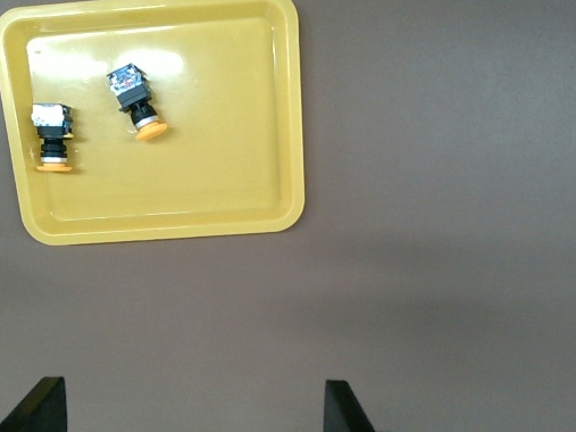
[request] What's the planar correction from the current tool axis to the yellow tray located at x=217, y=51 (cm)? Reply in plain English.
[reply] The alignment correction needed for the yellow tray located at x=217, y=51 in the gripper's own frame is 0.1 cm to the right and 22.2 cm up.
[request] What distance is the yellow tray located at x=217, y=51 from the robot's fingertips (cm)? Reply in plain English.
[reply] The gap from the gripper tips to the yellow tray is around 42.9 cm.
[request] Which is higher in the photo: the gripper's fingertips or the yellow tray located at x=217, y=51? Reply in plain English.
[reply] In the photo, the yellow tray located at x=217, y=51 appears higher than the gripper's fingertips.
